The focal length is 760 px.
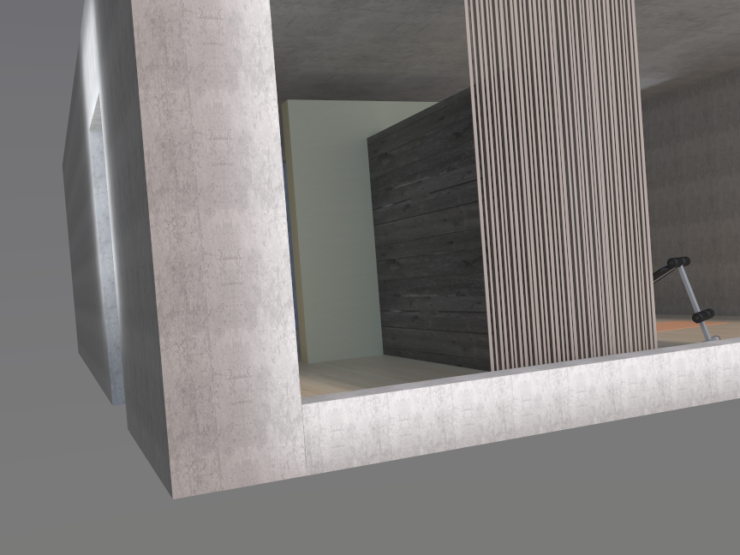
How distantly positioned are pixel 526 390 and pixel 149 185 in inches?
79.5

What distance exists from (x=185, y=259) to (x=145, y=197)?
12.0 inches

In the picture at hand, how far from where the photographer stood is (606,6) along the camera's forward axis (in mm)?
4264

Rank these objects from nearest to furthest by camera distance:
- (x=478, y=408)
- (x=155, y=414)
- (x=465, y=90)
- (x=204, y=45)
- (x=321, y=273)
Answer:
(x=204, y=45)
(x=155, y=414)
(x=478, y=408)
(x=465, y=90)
(x=321, y=273)

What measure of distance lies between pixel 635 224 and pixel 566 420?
1226 mm

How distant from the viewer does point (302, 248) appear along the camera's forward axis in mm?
7236

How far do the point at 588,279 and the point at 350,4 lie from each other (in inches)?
109

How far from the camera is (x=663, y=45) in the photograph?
7.39m

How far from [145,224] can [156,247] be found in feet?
0.60

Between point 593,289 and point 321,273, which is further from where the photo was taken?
point 321,273

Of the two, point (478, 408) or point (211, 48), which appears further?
point (478, 408)

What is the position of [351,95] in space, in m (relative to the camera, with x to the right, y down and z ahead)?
(-0.20, -1.98, 8.33)

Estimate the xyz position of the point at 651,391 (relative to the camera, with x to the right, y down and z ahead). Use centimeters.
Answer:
(149, 61, 405)

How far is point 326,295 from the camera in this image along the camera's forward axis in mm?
7322

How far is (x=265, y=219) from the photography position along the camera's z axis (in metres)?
3.23

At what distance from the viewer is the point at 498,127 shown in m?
3.96

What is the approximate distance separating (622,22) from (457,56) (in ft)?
9.84

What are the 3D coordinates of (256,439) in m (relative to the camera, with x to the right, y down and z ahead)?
(-0.48, 0.69, 3.19)

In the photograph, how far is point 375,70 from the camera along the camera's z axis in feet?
24.3

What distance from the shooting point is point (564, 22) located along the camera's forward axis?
4141 millimetres

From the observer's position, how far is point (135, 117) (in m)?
3.18

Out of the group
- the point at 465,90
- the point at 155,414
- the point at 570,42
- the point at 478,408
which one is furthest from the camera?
the point at 465,90

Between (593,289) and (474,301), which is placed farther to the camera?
(474,301)
